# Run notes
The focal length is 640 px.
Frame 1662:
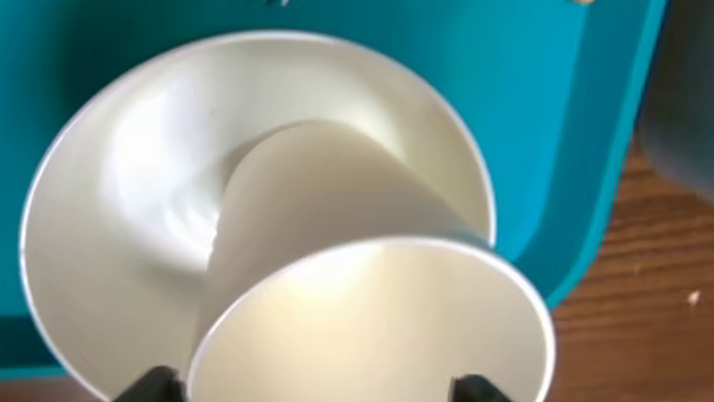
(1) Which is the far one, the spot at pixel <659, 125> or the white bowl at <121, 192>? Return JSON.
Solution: {"value": "spot at pixel <659, 125>"}
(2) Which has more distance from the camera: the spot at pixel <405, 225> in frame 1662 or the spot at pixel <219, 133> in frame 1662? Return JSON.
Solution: {"value": "spot at pixel <219, 133> in frame 1662"}
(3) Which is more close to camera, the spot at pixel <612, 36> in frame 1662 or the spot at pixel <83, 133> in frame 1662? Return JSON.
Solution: {"value": "spot at pixel <83, 133> in frame 1662"}
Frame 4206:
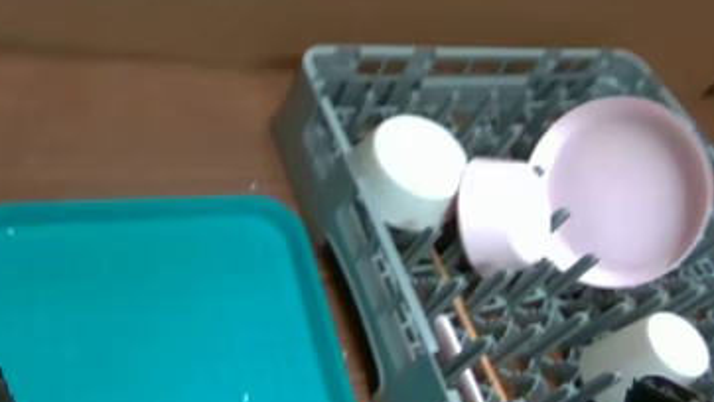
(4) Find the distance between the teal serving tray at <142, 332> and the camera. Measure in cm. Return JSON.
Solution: {"value_cm": 51}
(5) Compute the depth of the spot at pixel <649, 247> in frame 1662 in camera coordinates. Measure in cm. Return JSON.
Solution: {"value_cm": 25}
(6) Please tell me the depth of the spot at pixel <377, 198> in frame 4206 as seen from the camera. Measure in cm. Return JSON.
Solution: {"value_cm": 60}
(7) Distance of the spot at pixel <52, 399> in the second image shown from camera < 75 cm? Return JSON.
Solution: {"value": true}
